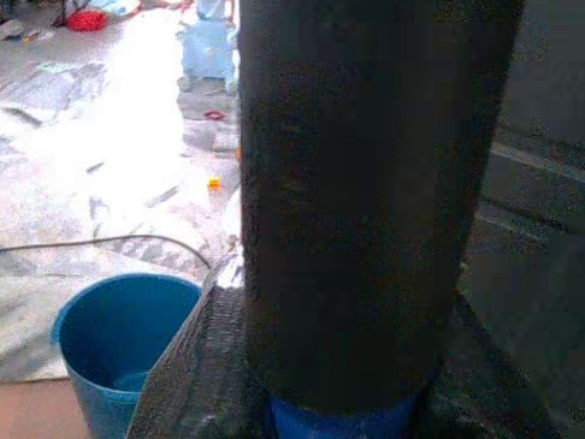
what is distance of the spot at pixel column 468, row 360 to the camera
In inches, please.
2.5 in
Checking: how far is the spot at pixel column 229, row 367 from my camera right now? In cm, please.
6.0 cm
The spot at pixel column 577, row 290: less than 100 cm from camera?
yes
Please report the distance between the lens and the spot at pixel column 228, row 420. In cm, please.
5.4 cm
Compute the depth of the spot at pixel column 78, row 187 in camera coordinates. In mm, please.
1491 mm
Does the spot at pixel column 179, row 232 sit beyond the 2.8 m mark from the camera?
no
